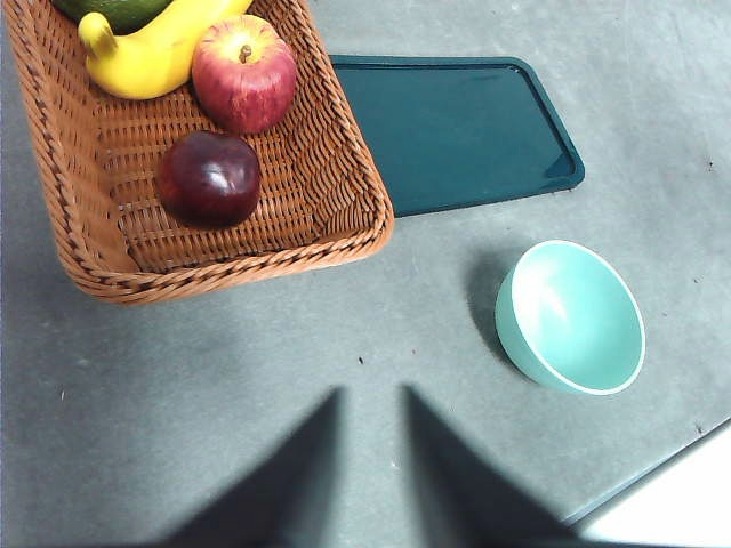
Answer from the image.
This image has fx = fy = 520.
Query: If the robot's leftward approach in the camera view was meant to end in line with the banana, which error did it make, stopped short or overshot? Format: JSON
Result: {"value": "stopped short"}
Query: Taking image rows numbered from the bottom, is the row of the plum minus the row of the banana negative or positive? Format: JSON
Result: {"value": "negative"}
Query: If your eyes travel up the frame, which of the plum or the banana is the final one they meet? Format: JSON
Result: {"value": "the banana"}
